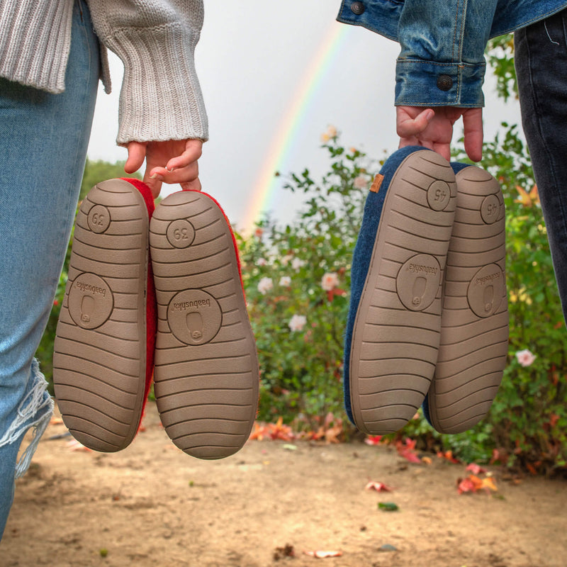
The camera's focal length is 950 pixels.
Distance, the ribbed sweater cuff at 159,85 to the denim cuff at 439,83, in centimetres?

~29.7 centimetres

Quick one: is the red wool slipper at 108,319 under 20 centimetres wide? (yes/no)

yes

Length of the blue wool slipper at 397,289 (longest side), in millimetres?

~299 millimetres

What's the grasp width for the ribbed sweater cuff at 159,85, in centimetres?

~8.0 centimetres

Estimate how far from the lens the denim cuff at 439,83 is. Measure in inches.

~40.2 inches

